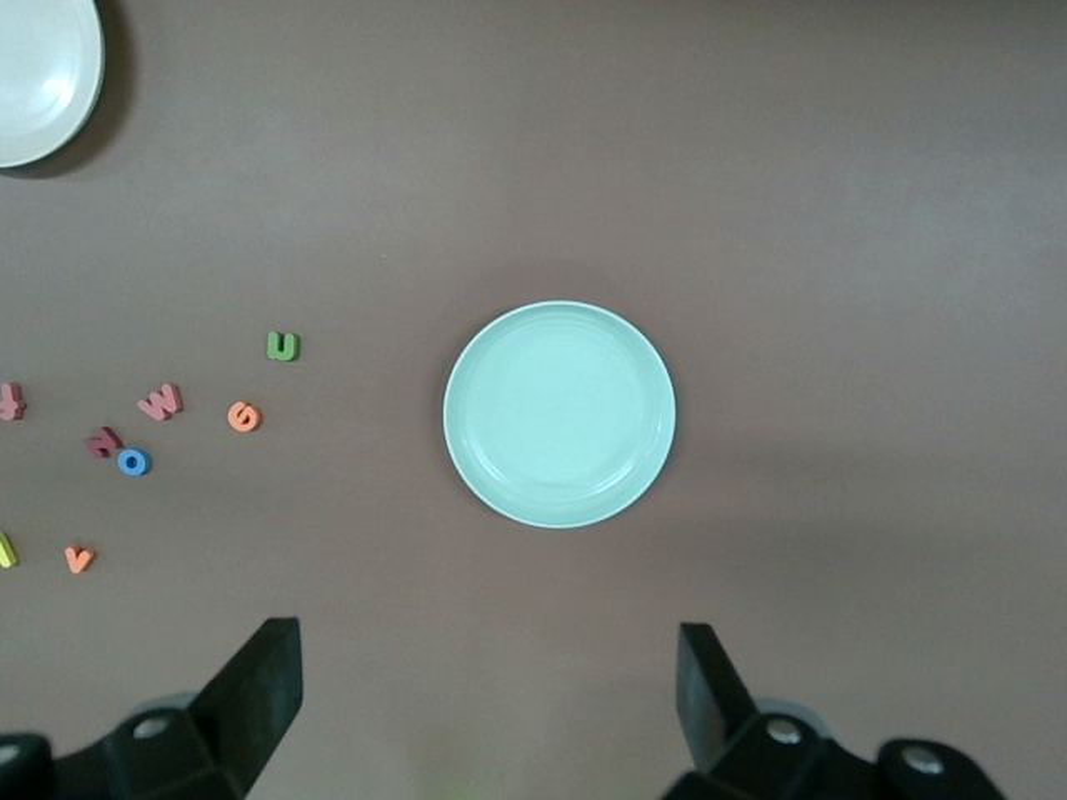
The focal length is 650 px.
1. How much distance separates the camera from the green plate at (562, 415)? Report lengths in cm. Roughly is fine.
approximately 57 cm
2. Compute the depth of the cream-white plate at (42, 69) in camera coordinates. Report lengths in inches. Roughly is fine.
approximately 20 in
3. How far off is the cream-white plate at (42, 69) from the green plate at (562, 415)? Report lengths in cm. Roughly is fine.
approximately 51 cm
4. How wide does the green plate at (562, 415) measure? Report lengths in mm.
approximately 200 mm
